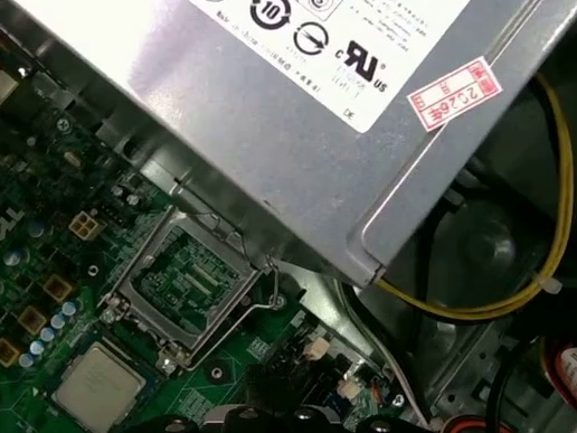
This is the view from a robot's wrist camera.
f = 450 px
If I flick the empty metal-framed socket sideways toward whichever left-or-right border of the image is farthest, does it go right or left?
Right.
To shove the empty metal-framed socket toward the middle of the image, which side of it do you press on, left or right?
Left.
